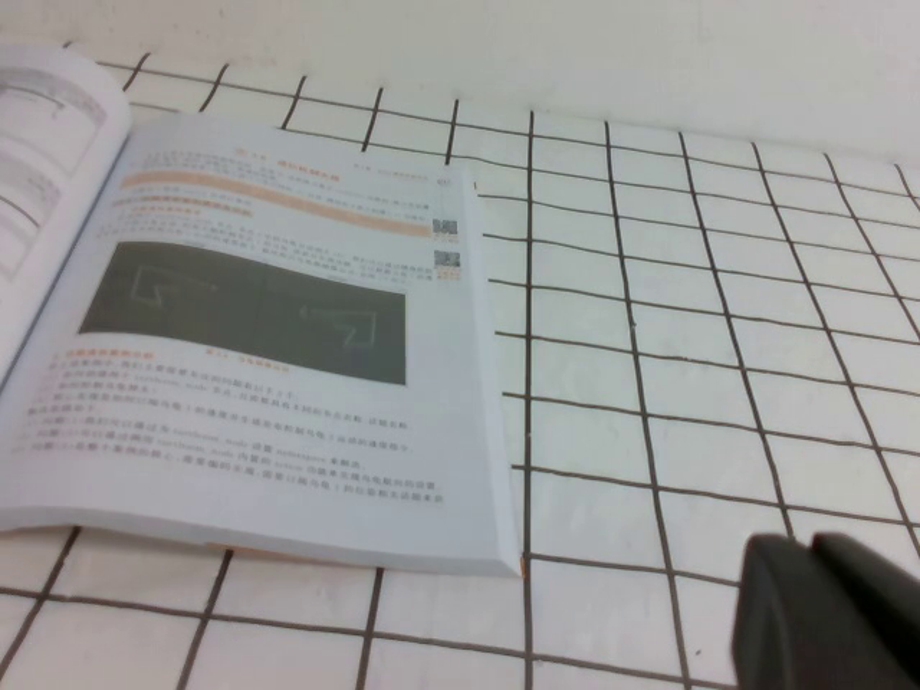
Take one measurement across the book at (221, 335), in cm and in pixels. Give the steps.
True span ~ 17.7 cm
Edges: (38, 317), (491, 362)
Apparent span = sqrt((491 - 38)**2 + (362 - 317)**2) = 455 px
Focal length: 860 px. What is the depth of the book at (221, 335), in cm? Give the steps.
Depth = focal length * true span / apparent span = 860 * 17.7 / 455 = 33.5 cm
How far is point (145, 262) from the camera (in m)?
0.363
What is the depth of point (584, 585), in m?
0.289
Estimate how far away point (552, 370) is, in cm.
37.2
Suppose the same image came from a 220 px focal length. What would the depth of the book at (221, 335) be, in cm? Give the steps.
Depth = focal length * true span / apparent span = 220 * 17.7 / 455 = 8.6 cm
